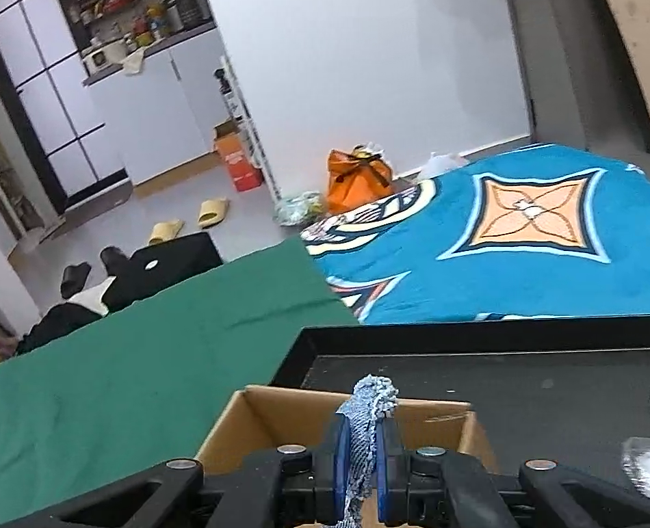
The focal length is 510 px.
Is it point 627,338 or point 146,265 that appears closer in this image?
point 627,338

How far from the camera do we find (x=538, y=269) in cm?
48.5

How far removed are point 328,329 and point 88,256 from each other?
2.293 m

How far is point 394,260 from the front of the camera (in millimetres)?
589

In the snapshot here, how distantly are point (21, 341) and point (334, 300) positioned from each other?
5.263 ft

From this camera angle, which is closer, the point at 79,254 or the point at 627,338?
the point at 627,338

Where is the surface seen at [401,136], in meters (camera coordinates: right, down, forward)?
(0.248, -0.426, 1.652)

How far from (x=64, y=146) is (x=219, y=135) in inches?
60.78

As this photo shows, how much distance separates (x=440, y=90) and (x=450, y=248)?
120.4cm

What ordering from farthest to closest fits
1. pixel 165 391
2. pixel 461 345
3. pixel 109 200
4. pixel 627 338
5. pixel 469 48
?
pixel 109 200 → pixel 469 48 → pixel 165 391 → pixel 461 345 → pixel 627 338

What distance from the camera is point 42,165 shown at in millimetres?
3064

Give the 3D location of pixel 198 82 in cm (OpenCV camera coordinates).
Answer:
(-69.1, -98.2, 258.3)

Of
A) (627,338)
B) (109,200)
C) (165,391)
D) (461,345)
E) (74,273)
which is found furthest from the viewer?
(109,200)

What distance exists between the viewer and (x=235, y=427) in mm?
309

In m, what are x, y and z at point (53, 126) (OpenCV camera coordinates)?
(-1.818, -0.941, 2.983)

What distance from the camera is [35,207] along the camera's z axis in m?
3.092

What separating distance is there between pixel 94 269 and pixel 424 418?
2295mm

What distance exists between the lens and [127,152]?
2728 millimetres

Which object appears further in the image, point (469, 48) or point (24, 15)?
point (24, 15)

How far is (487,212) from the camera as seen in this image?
602 millimetres

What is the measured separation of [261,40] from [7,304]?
4.376 ft

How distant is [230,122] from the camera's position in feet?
7.333

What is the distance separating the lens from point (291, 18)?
144.1 centimetres
